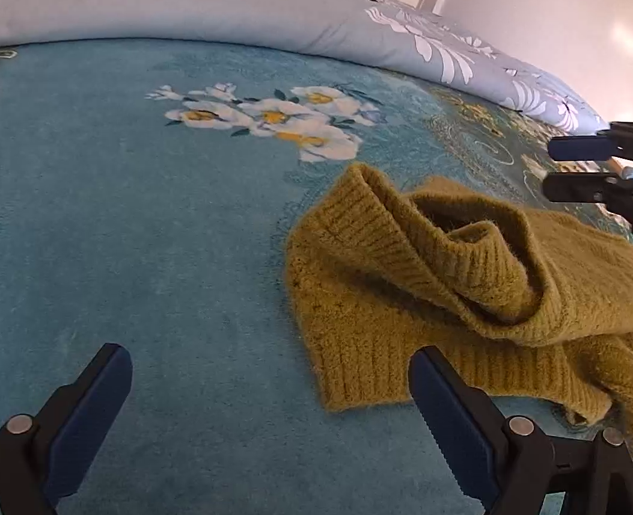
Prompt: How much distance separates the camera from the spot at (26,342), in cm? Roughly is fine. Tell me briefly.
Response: Around 12cm.

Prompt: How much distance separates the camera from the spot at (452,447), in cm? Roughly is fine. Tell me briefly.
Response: Around 8cm.

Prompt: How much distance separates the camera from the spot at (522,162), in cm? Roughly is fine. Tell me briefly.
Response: Around 45cm.

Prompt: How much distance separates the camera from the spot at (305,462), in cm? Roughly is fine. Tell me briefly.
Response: Around 13cm.

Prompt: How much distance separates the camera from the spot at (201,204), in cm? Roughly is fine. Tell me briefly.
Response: Around 21cm.

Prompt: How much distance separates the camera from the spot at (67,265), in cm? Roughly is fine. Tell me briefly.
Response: Around 15cm.

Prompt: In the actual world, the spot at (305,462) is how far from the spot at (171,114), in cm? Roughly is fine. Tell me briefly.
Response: ~27cm

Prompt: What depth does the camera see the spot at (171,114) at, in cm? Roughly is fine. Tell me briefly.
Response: Its depth is about 27cm.

